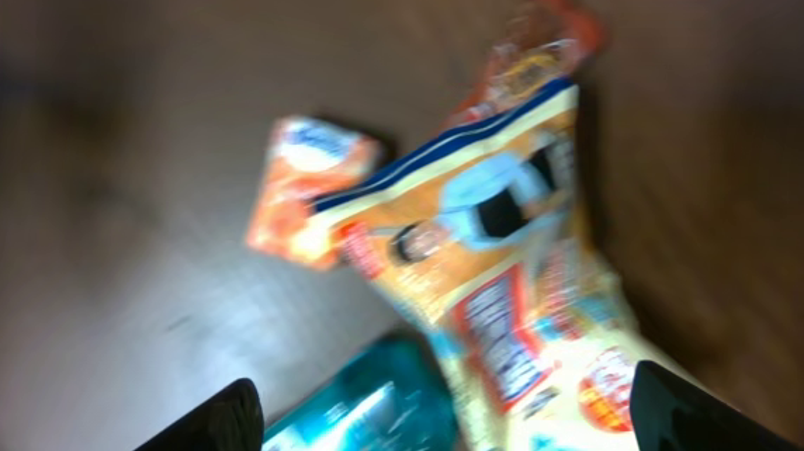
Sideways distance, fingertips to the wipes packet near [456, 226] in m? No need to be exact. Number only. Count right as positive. 0.01
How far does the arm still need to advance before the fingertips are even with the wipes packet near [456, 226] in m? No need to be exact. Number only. 0.12
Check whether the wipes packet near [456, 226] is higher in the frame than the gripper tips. yes
